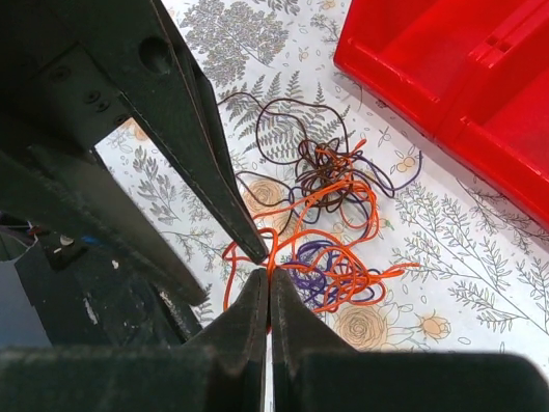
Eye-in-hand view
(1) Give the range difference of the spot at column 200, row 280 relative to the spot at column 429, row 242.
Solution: 2.1 inches
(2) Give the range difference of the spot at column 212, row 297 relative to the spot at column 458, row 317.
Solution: 2.7 inches
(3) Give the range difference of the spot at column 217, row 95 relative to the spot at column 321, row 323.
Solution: 13.9 inches
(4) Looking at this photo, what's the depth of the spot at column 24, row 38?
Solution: 4.2 inches
